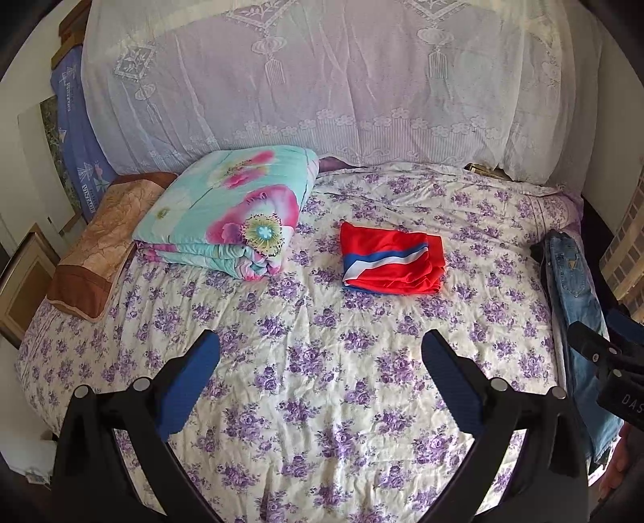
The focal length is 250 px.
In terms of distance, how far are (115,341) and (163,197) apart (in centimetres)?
42.1

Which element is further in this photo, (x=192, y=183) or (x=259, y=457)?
(x=192, y=183)

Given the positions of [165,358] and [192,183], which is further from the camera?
[192,183]

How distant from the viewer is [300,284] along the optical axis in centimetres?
52.8

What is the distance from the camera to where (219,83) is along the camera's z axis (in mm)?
546

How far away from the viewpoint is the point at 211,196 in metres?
0.568

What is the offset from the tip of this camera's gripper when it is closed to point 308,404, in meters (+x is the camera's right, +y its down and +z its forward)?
(-0.019, 0.196, 0.232)

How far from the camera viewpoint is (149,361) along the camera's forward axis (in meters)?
0.388

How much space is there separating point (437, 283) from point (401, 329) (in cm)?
13.9

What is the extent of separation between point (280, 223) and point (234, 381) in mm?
334

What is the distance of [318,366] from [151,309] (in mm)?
398

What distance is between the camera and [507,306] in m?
0.453

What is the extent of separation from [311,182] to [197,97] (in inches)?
18.66

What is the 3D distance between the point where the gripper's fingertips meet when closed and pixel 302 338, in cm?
33.1

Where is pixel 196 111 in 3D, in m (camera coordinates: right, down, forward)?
(-0.399, -0.493, 0.614)

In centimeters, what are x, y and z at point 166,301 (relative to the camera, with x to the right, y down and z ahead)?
(-35.1, 8.4, 48.5)

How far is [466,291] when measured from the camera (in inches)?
19.52

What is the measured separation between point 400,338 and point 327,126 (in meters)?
0.612

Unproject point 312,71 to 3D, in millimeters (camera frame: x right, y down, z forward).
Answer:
(-22, -529, 530)

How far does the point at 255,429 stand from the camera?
0.322 m

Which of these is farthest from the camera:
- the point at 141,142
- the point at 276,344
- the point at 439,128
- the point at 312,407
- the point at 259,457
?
the point at 141,142

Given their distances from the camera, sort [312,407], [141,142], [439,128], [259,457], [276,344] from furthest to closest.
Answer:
1. [141,142]
2. [439,128]
3. [276,344]
4. [312,407]
5. [259,457]

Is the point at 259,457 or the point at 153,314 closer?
the point at 259,457

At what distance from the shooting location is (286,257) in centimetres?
56.3

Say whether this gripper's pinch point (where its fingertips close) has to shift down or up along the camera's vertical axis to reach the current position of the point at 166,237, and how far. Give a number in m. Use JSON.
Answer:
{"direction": "up", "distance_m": 0.101}

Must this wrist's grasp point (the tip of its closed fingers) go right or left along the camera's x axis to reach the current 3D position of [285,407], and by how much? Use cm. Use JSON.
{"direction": "left", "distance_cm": 5.7}

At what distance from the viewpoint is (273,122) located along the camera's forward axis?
662mm
